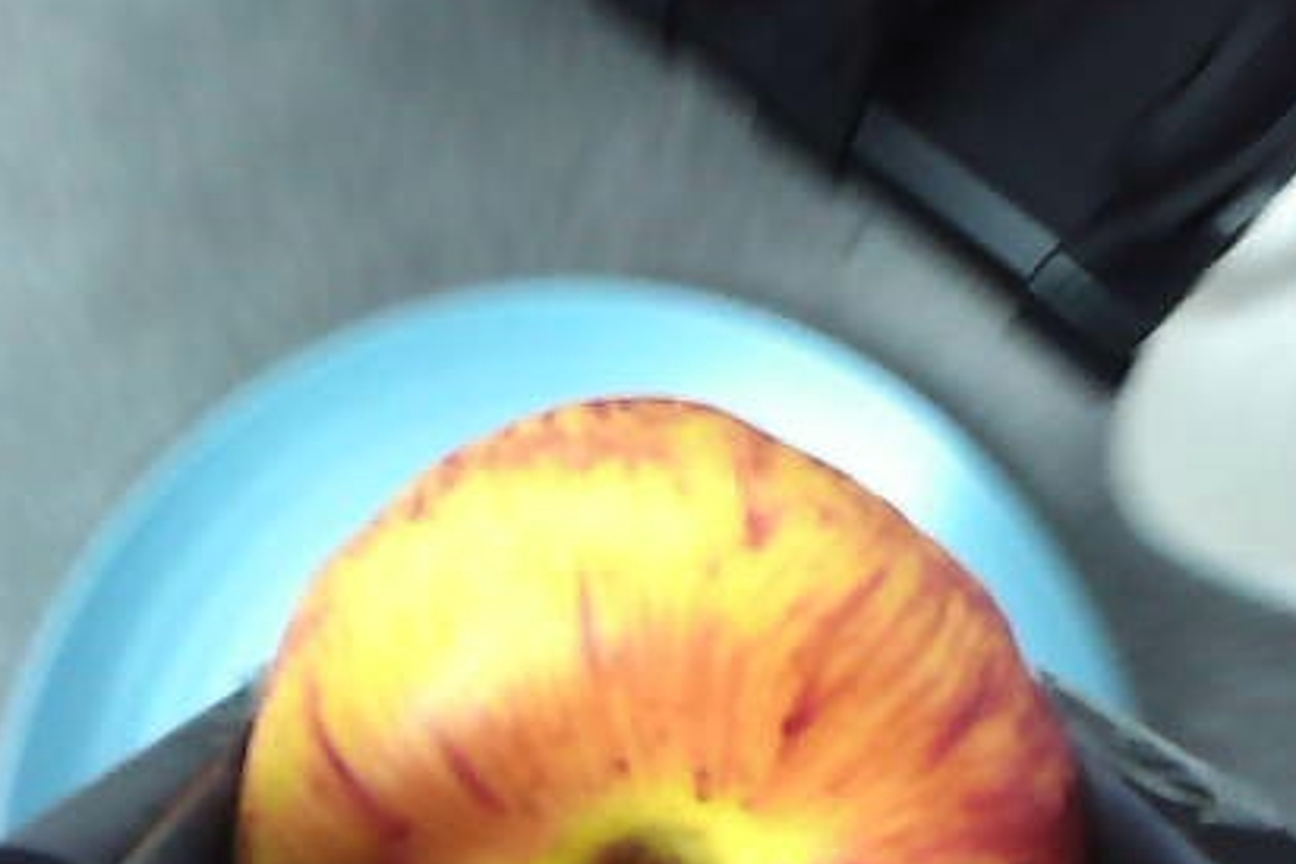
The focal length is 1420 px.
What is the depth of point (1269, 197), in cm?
26.9
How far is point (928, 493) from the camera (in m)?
0.26
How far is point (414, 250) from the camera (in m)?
0.30
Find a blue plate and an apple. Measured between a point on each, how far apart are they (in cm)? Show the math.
Blue plate: pixel (171, 610), depth ≈ 27.1 cm
Apple: pixel (654, 767), depth ≈ 9.8 cm
Difference in the image plane ≈ 9.3 cm
Depth difference = 27.1 − 9.8 = 17.3 cm
Distance = √(difference in the image plane² + depth difference²) = √(9.3² + 17.3²) = 19.6 cm
